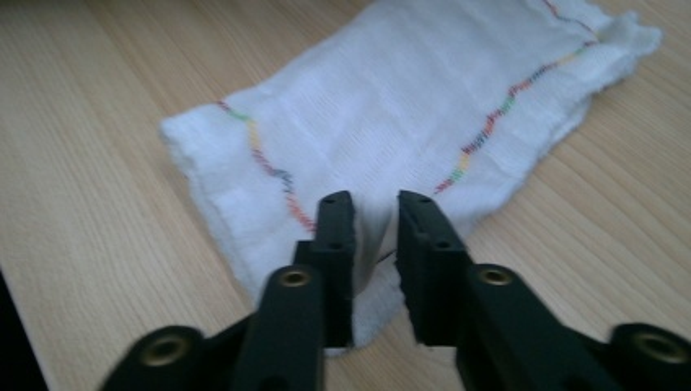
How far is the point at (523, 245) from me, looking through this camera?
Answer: around 16.2 centimetres
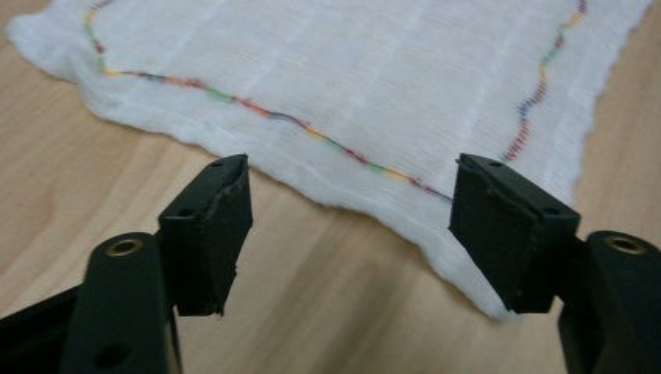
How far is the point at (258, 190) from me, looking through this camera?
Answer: around 14.5 centimetres
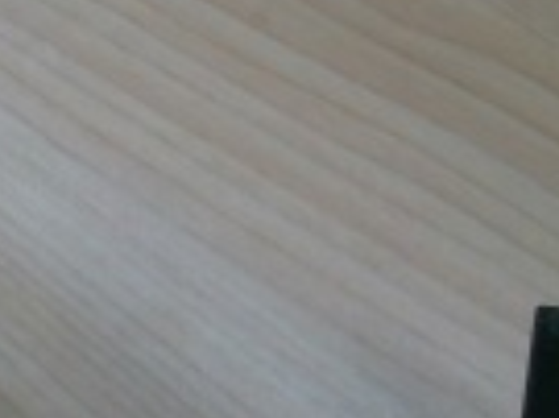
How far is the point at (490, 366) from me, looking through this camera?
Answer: around 15.0 centimetres
